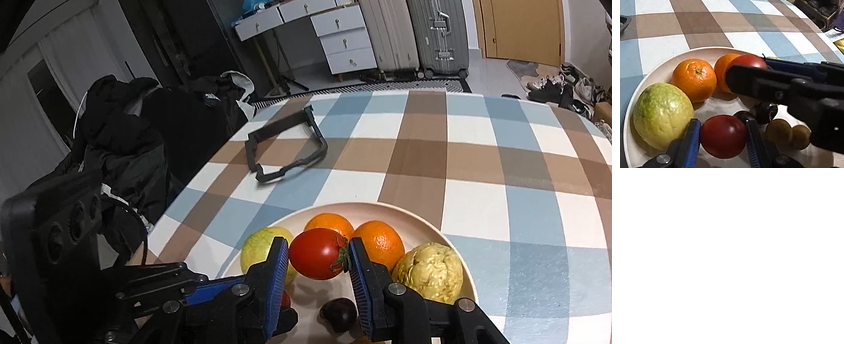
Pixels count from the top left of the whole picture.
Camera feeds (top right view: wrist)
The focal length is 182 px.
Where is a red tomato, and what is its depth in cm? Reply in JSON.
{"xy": [724, 137], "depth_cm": 10.5}
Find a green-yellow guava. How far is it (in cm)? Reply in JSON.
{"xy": [662, 115], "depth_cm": 11.2}
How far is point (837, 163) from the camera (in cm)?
17.2
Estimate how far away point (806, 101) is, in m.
0.07
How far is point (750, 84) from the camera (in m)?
0.11
